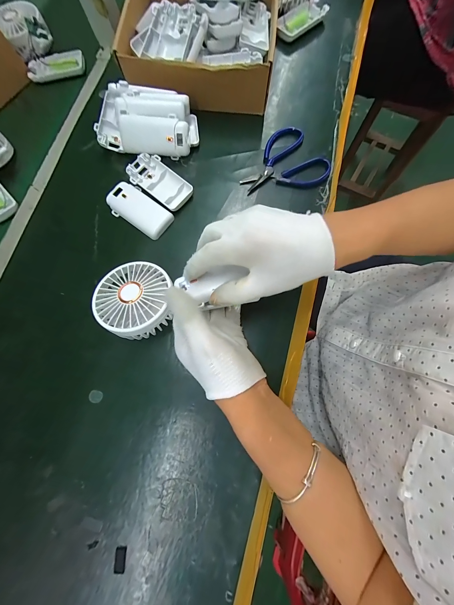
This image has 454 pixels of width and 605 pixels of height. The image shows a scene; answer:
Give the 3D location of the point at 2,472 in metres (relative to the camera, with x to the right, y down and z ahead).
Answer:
(-0.260, 0.197, 0.281)

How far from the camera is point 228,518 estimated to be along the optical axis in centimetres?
26.2

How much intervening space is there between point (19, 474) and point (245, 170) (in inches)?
18.90

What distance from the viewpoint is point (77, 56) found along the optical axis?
1.351 ft

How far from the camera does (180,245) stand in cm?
32.7

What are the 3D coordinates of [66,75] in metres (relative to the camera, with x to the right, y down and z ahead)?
(-0.270, -0.384, 0.410)

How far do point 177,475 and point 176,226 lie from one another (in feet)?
1.01

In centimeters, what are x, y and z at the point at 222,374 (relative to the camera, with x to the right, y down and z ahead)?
(-0.4, 6.3, 21.5)

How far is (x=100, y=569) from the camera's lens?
25.2cm

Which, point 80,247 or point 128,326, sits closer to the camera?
point 128,326

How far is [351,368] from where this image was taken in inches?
12.24

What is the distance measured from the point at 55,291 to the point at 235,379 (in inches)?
10.46

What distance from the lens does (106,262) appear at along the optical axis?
32.2 cm

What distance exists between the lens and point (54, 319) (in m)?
0.31

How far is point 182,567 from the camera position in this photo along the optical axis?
0.25 m

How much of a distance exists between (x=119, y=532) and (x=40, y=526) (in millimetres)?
88

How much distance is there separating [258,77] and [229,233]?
26.1 centimetres

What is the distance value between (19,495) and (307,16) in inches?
31.84

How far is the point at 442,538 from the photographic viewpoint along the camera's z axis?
0.15m

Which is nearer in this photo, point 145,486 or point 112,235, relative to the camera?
point 145,486

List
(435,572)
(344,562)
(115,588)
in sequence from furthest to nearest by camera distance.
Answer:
(115,588) > (344,562) > (435,572)

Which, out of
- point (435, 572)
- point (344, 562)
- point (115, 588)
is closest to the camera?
point (435, 572)

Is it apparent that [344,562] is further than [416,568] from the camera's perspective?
Yes
